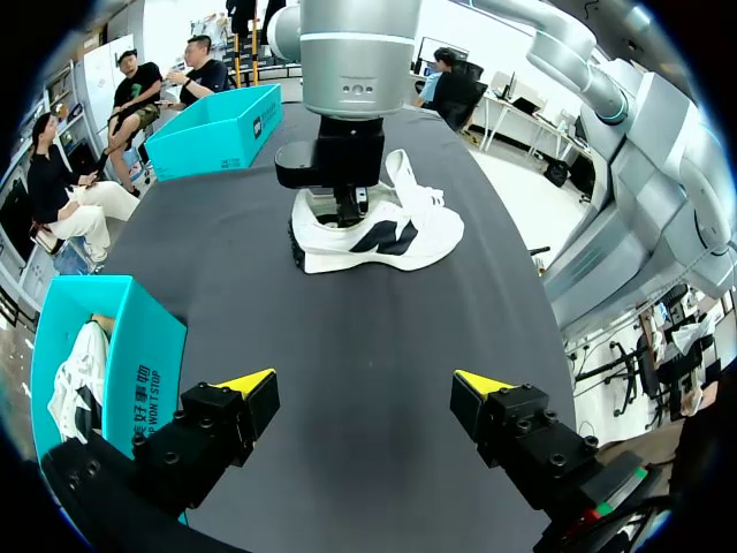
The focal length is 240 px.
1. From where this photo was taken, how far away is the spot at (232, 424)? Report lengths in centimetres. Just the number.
5.8
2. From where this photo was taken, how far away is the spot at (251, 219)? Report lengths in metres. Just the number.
0.407
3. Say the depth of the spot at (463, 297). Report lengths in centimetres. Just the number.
37.6
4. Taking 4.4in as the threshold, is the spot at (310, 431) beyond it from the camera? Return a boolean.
true
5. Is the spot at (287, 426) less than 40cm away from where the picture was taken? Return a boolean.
true
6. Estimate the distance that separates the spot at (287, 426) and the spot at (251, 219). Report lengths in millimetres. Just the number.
353
